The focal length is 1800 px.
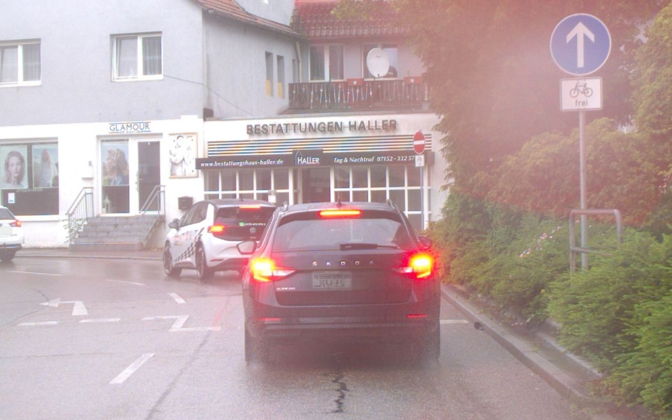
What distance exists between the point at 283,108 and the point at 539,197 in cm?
3528

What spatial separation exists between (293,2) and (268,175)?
1049 centimetres

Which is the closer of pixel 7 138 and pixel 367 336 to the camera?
pixel 367 336

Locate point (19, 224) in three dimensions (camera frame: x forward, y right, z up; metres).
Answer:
(44.67, -7.88, -0.35)

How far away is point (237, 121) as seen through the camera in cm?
5109

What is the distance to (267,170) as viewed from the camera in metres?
50.1

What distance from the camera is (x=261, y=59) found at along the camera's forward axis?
54.7 m

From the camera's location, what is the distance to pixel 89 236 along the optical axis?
167ft

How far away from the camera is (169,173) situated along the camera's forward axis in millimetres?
56144

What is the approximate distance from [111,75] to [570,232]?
112ft

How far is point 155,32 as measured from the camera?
2041 inches

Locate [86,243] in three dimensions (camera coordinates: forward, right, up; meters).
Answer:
(52.54, -7.29, -0.96)

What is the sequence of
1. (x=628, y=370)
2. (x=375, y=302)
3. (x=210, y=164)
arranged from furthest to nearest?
(x=210, y=164), (x=375, y=302), (x=628, y=370)

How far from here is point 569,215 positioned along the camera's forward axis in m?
20.0

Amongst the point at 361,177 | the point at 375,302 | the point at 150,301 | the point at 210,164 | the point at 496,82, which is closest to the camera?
the point at 375,302

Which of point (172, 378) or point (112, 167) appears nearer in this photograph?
point (172, 378)

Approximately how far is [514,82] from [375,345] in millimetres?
10464

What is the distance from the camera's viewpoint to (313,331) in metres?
15.1

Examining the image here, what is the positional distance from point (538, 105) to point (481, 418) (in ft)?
41.7

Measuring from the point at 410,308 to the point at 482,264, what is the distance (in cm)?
997

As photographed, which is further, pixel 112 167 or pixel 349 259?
pixel 112 167

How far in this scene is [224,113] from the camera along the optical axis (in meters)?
51.6

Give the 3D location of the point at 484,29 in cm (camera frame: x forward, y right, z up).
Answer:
(2595, 213, 258)
